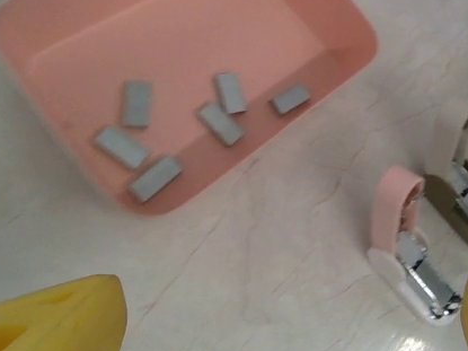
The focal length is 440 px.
- From the fingertips, how would one move along the gripper's axes to arrive at the coral-pink tray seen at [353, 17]?
- 4 cm to the right; 1 cm up; 21 cm forward
- Does the staples appear on the left or right relative to the tool tip?
- left
- How far should I advance the hand so its fingertips are level with the staples?
- 17 cm
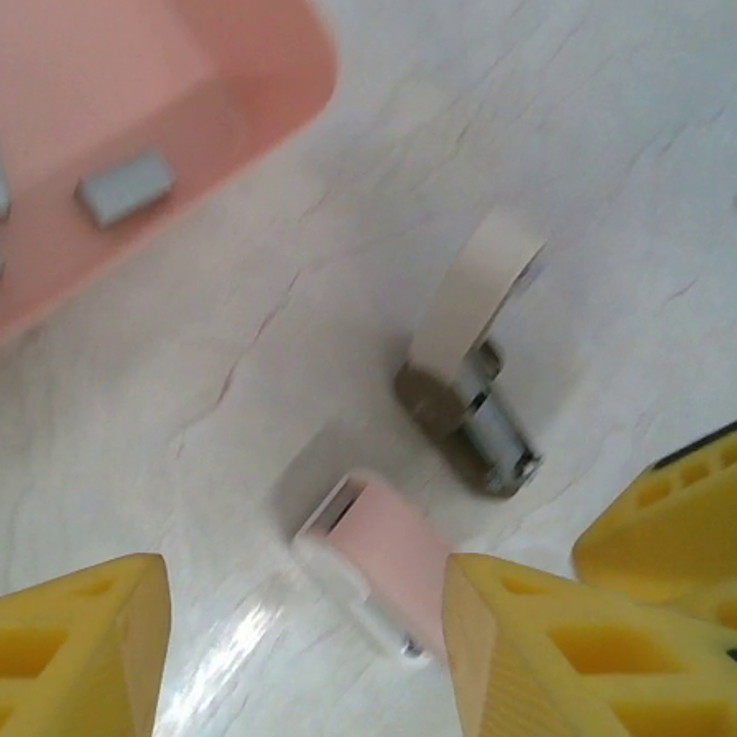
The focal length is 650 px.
- From the fingertips, how would one move along the gripper's axes to arrive at the coral-pink tray seen at [254, 104]?
- 1 cm to the left; 5 cm up; 14 cm forward
- Does the open metal magazine seen at [476, 408] appear on the left or right relative to the tool tip?
- right
- How far should I advance the hand so its fingertips are level with the open metal magazine seen at [476, 408]?
- 11 cm
